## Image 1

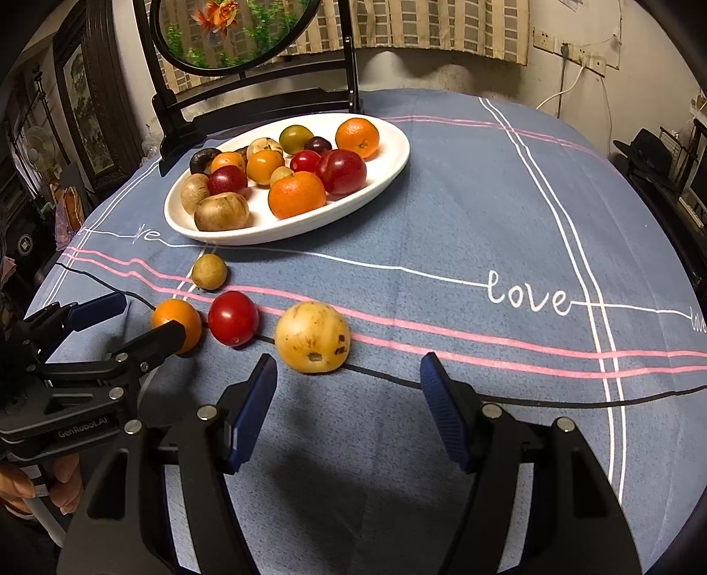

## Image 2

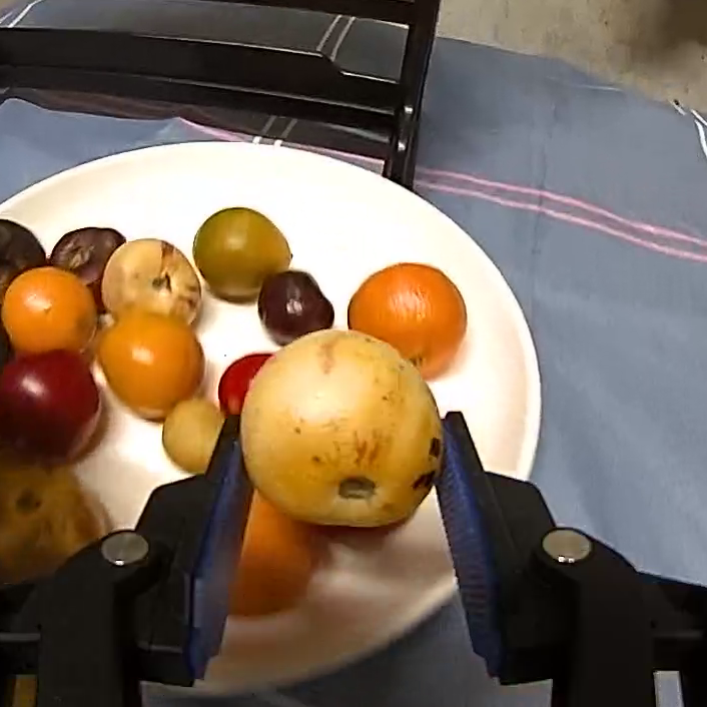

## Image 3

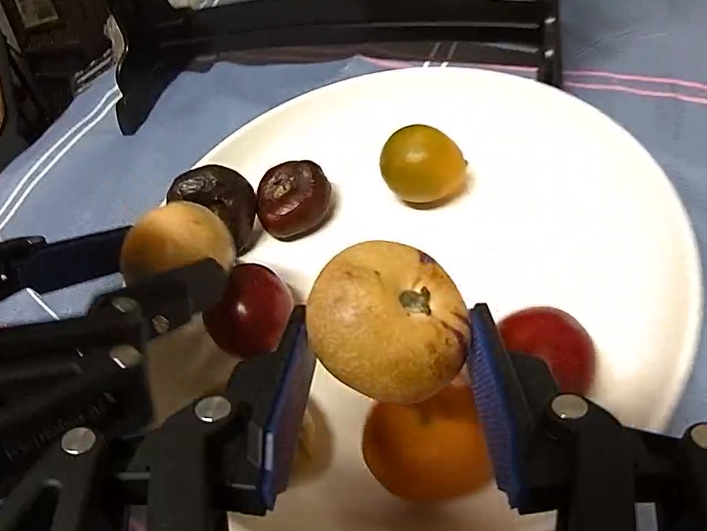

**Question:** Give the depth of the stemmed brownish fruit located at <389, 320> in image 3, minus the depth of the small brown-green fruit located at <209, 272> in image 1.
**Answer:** -2.9 inches

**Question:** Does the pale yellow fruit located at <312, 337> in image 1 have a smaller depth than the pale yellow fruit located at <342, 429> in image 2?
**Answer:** no

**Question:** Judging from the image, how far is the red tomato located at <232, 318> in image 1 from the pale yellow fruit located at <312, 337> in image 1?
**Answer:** 2.0 inches

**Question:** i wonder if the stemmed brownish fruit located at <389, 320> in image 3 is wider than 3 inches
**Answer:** no

